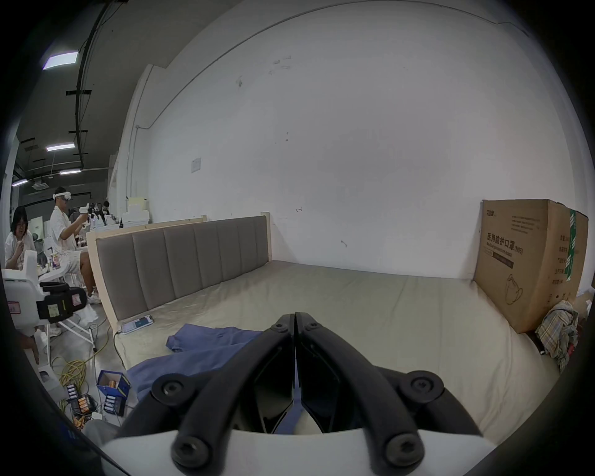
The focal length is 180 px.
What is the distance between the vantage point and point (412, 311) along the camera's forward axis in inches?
22.74

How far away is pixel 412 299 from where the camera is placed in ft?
2.174

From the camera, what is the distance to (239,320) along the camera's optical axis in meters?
0.592

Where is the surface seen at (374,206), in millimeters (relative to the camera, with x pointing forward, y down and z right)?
(1007, -197, 472)

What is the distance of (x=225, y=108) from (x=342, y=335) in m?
2.181

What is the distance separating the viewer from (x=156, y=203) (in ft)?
8.715

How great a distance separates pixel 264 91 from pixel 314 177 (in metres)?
1.014

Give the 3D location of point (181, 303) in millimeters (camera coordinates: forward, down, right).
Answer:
(671, 304, -540)

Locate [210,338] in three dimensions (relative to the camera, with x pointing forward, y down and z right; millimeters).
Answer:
(467, 325, -282)

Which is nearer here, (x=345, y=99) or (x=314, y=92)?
(x=345, y=99)

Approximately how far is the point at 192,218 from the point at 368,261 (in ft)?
6.686

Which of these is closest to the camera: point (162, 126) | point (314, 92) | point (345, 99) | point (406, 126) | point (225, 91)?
point (406, 126)

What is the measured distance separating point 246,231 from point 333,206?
23.75 inches

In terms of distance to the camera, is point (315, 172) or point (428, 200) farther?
point (315, 172)

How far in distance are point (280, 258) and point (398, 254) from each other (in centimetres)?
87.7

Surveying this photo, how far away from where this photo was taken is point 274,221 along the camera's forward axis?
54.19 inches

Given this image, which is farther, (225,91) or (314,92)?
(225,91)

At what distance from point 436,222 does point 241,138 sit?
5.503 feet

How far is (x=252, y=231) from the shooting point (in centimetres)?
119.7

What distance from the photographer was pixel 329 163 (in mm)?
1093

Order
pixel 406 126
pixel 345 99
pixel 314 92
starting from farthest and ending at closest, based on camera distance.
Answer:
1. pixel 314 92
2. pixel 345 99
3. pixel 406 126

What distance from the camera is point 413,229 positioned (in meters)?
0.913

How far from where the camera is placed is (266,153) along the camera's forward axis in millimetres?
1318
